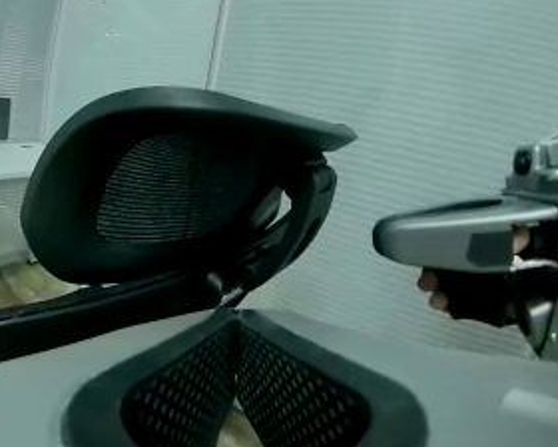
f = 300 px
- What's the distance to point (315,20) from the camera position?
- 75.8 cm
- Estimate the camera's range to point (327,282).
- 93.6 cm
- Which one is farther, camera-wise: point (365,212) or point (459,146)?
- point (365,212)
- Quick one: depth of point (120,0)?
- 98.5 cm
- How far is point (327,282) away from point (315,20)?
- 78.5 cm
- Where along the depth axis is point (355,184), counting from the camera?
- 83.9 cm
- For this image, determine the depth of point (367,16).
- 70.7 cm
